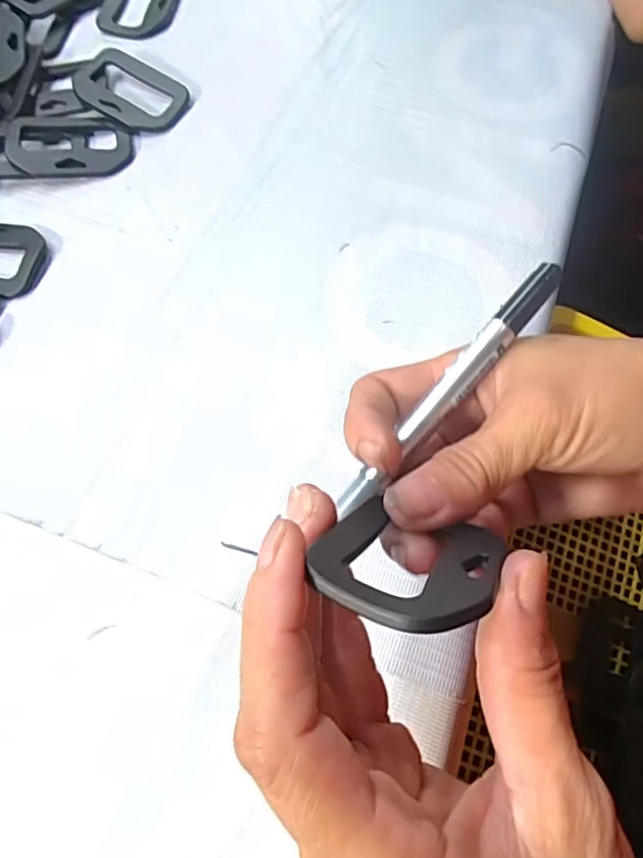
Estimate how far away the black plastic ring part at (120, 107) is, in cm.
33.2
